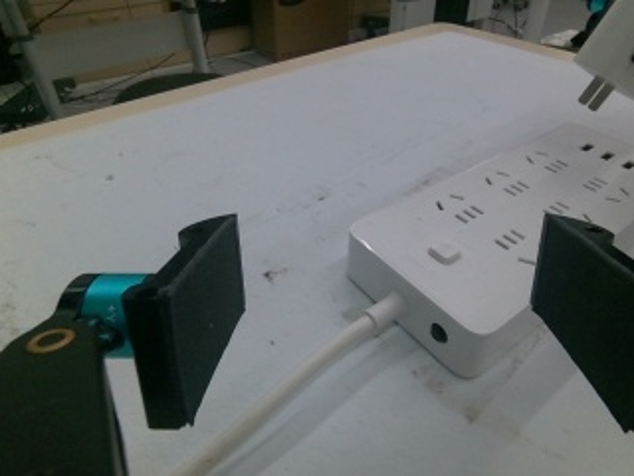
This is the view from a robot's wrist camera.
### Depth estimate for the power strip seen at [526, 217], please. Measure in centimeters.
21.6 centimeters.

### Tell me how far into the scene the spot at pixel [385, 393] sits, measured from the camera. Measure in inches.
It's 6.9 inches away.

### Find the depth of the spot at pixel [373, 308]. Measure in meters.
Roughly 0.188 meters from the viewpoint.

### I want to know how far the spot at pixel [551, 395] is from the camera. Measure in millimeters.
The spot at pixel [551, 395] sits about 170 millimeters away.

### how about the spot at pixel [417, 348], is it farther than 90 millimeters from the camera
Yes

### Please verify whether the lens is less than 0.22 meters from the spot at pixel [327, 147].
No

